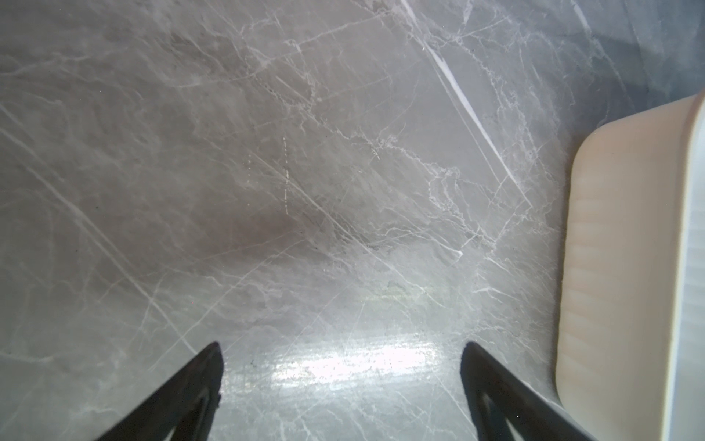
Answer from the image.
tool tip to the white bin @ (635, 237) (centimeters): 19
